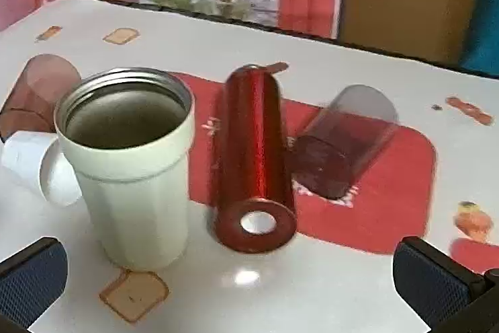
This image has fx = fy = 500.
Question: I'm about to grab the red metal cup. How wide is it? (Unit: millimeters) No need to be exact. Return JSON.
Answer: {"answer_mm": 64}

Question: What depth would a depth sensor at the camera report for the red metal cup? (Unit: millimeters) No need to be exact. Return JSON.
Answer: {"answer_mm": 394}

